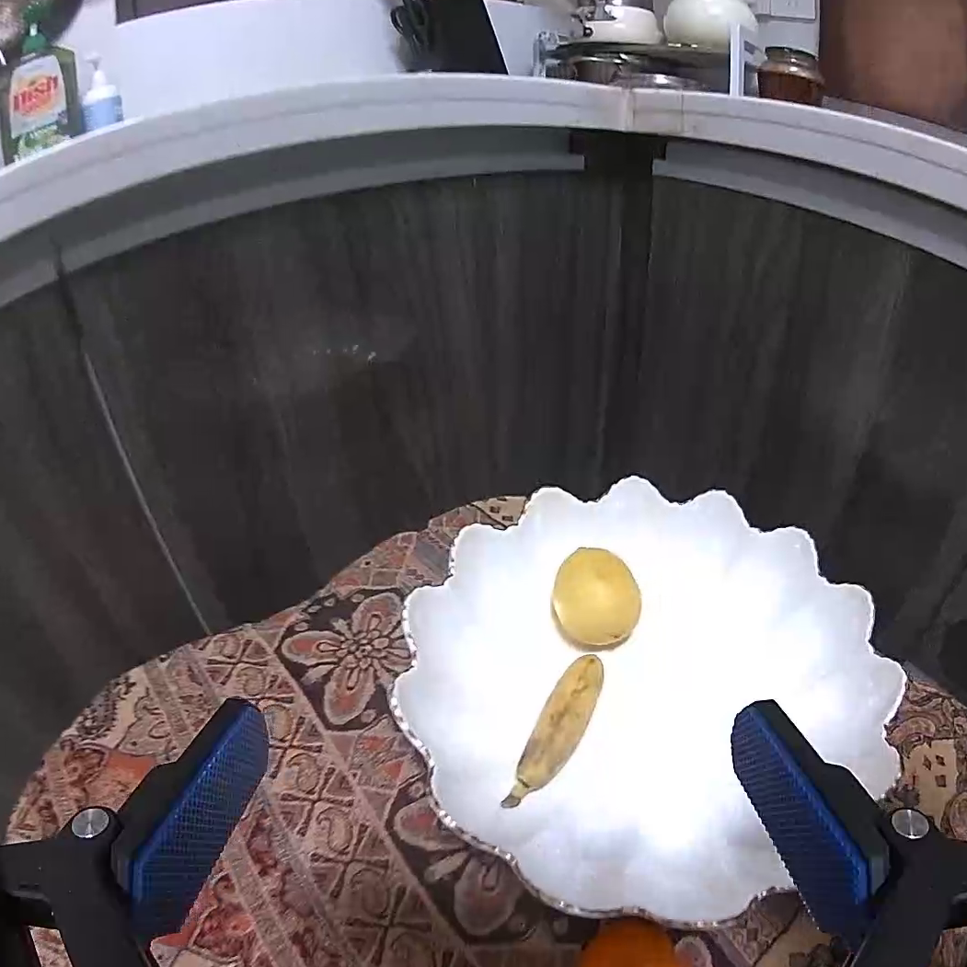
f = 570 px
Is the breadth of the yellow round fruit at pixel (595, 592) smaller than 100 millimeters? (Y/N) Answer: Y
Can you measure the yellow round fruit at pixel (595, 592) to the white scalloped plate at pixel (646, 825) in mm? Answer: 140 millimeters
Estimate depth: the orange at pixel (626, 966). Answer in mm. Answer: 191 millimeters
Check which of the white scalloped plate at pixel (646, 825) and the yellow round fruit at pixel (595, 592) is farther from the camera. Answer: The yellow round fruit
